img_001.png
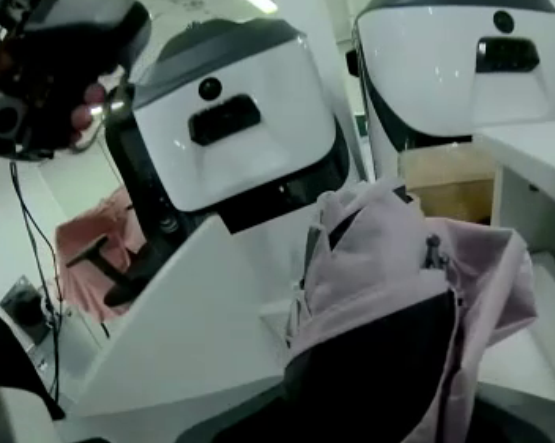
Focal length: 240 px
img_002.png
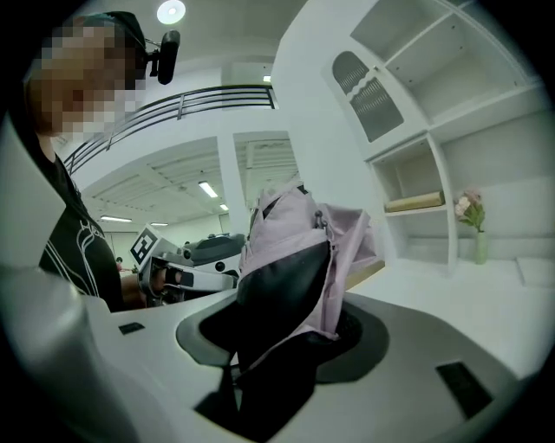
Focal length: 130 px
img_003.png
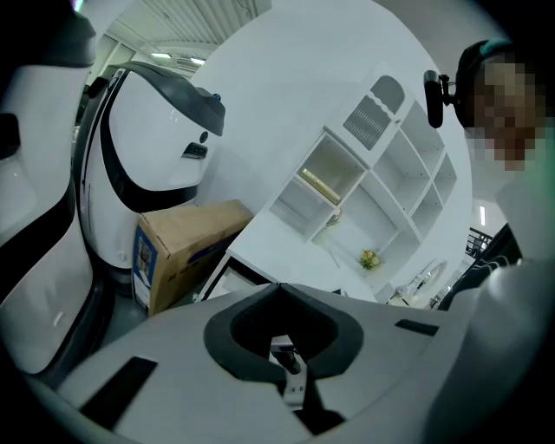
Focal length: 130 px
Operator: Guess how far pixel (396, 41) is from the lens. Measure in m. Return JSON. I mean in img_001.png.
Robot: {"value_m": 0.447}
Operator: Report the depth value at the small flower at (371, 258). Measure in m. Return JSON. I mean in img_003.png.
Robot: {"value_m": 0.923}
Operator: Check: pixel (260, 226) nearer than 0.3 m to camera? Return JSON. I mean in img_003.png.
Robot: {"value": false}
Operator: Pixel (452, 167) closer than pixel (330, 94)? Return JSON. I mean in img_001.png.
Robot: {"value": true}
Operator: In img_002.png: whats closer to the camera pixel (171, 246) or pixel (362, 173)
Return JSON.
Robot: {"value": "pixel (171, 246)"}
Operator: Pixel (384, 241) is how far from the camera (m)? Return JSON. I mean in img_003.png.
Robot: {"value_m": 0.924}
